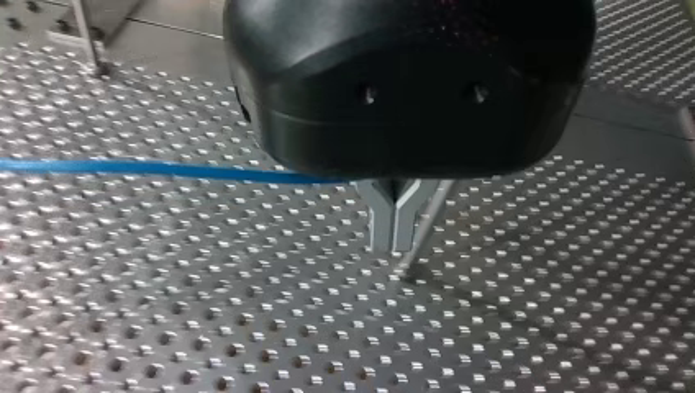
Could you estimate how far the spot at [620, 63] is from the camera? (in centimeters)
57.4 centimeters

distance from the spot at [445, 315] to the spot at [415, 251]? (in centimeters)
5.0 centimeters

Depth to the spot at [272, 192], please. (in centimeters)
37.8 centimeters

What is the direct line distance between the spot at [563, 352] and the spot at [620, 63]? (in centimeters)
39.3 centimeters

